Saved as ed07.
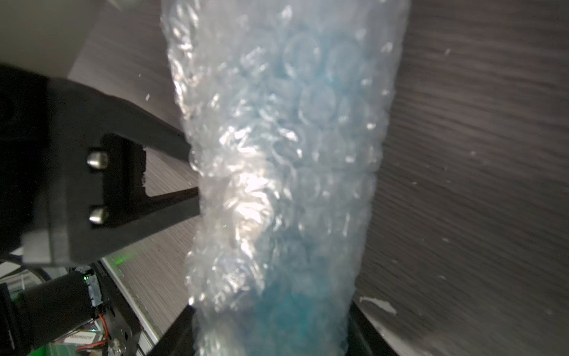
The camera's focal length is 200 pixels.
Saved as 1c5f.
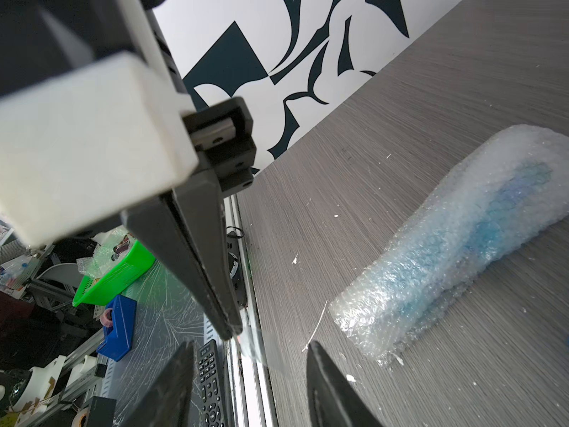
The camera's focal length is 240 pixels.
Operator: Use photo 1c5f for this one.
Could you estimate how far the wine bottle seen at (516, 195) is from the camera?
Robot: ~10.8 inches
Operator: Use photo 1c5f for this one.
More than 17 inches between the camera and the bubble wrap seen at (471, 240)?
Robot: no
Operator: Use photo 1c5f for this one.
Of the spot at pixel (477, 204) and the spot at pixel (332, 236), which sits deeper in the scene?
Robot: the spot at pixel (332, 236)
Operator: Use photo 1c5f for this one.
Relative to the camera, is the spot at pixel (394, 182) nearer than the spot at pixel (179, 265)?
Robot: no
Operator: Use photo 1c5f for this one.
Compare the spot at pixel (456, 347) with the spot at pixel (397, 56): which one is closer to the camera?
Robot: the spot at pixel (456, 347)
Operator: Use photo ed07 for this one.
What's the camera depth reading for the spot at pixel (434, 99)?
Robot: ~3.1 inches
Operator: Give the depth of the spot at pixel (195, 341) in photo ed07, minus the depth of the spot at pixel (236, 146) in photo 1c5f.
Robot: -2.6 inches
